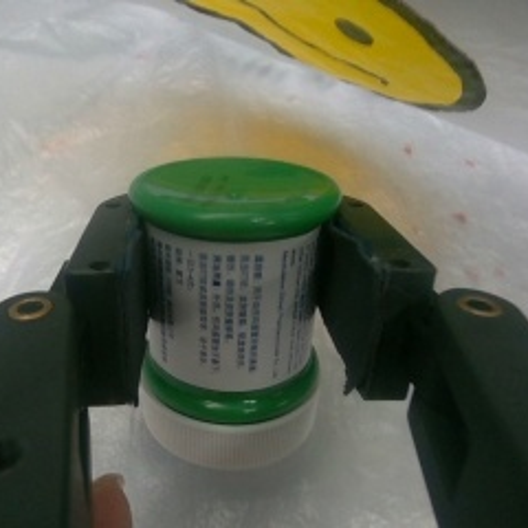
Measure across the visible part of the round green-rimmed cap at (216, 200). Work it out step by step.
Actual size ~ 3.7 cm
Endpoints: (130, 200), (339, 200)
Size in the image = 339 - 130 = 209 px
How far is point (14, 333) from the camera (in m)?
0.06
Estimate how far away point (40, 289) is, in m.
0.13
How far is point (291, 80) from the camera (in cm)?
21.8
